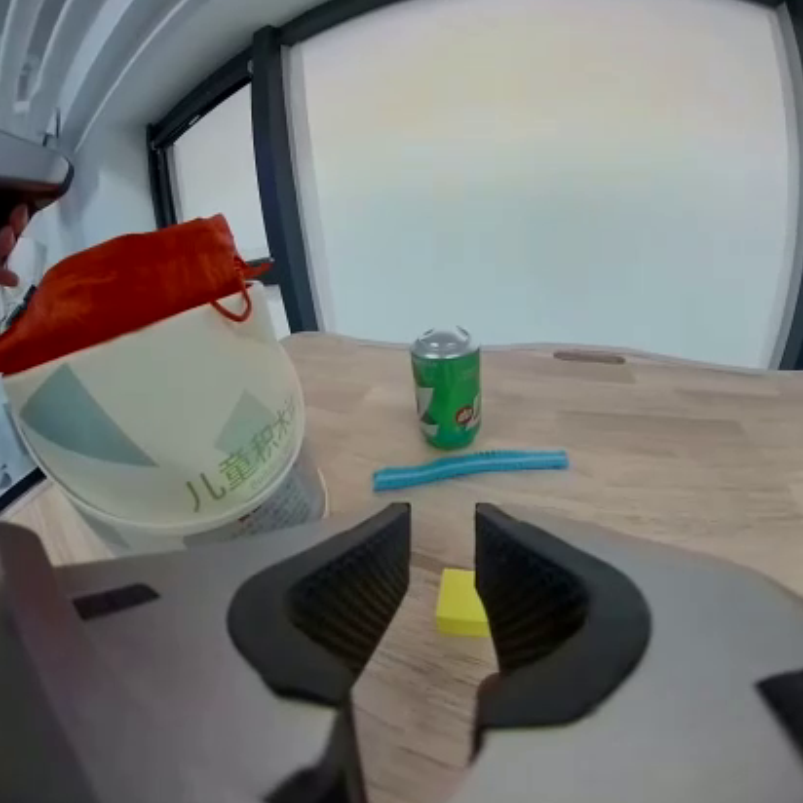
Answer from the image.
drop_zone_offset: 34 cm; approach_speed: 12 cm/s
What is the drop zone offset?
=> 34 cm
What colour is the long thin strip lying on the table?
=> blue
Determine the physical width of the can at (447, 388). Measure in inches.
=> 2.4
What is the longest measurement of the can at (447, 388) (inches)?
=> 4.6
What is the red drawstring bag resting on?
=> the white bucket
Which is farther from the spot the photo was taken from, the yellow block at (455, 603) or the can at (447, 388)?
=> can
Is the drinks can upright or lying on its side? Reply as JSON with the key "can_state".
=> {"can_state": "upright"}
